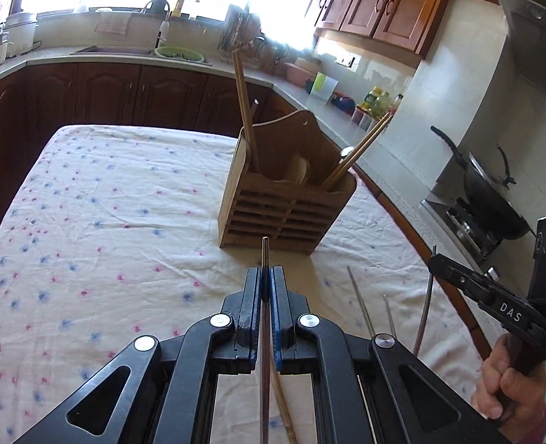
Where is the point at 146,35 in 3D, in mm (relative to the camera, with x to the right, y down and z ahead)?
(-824, -1219, 1101)

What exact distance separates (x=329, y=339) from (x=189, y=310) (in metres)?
0.21

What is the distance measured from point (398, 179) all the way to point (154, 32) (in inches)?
65.36

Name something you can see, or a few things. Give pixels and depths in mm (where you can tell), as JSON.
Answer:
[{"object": "table", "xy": [96, 209], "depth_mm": 272}, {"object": "wooden slatted utensil holder", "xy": [287, 205], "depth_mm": 293}, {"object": "thin metal chopstick", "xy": [265, 256]}, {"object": "wok", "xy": [488, 189]}]

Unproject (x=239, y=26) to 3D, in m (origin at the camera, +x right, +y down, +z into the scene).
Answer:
(-0.198, -1.214, 1.163)

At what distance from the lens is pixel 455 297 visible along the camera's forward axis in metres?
0.42

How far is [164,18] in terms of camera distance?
3.499 feet

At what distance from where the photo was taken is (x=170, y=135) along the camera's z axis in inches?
18.67

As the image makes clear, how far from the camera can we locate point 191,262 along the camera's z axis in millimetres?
281

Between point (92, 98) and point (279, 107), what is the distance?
3.265ft

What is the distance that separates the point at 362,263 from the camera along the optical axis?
40.4cm

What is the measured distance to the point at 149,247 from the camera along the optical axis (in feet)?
0.89

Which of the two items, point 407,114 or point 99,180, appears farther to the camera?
point 407,114

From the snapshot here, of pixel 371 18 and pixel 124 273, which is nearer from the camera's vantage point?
pixel 124 273

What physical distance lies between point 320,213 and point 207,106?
3.739 feet

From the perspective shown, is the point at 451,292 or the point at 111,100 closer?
the point at 451,292

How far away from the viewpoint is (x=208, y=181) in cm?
41.2

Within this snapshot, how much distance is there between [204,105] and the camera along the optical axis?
117.5 cm
